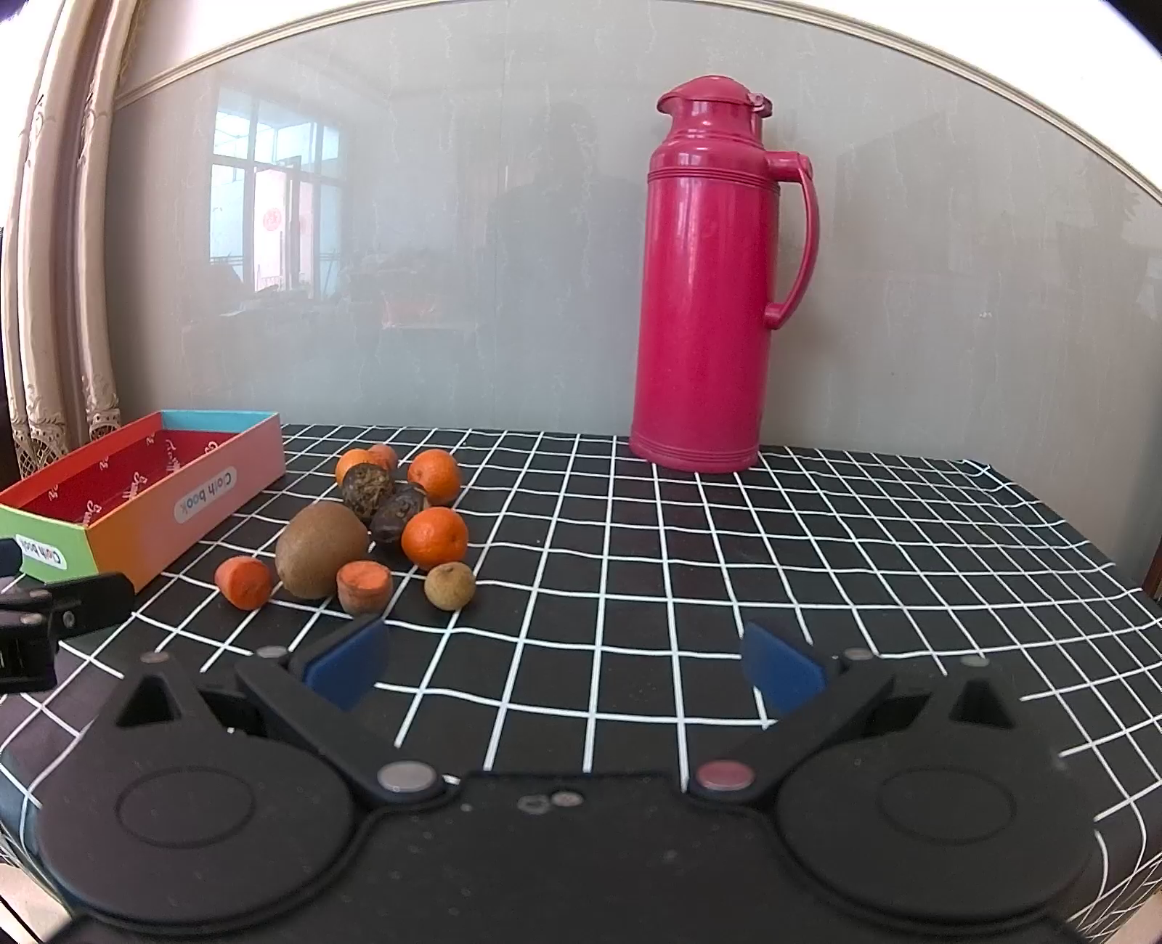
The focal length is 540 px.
Using the kiwi at (324, 536) as the anchor, which vertical direction in the image is the pink thermos jug at (712, 313)? Answer up or down.

up

Someone wants to drag the box at (131, 509) to the tangerine at (433, 539). Do they drag it right or left in the picture?

right

Reply with right or left: which side of the pink thermos jug at (712, 313) is the kiwi at (324, 536) on in the image?

left

